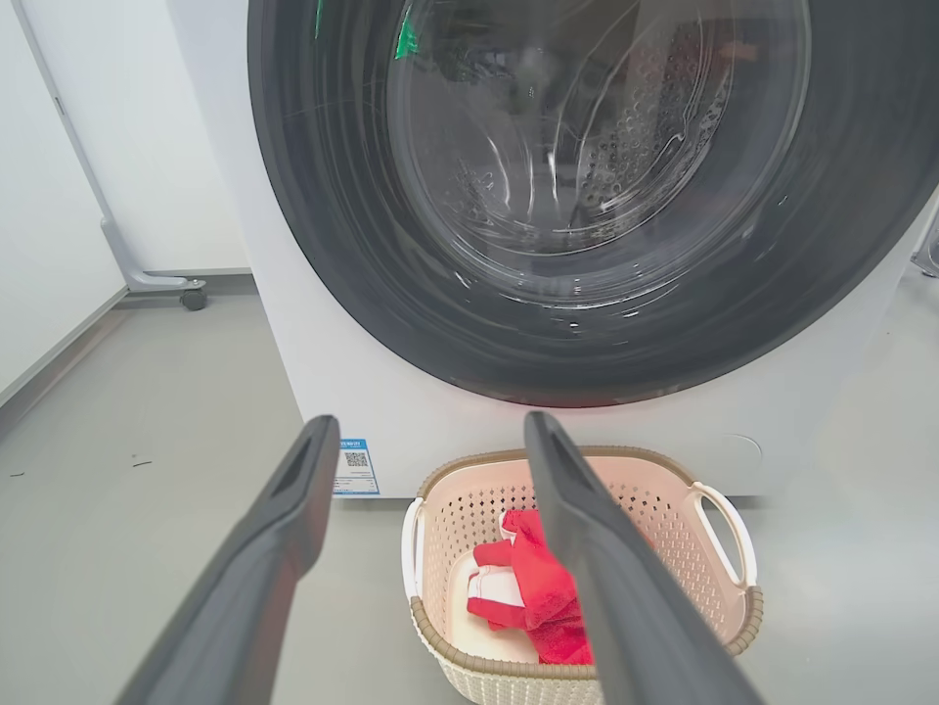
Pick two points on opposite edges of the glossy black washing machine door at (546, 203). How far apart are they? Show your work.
Real size: about 44.6 cm
Edge pixels: (279, 203), (922, 203)
Size in the image = 922 - 279 = 643 px
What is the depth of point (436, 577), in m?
0.465
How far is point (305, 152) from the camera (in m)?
0.342
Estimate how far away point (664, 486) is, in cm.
47.1
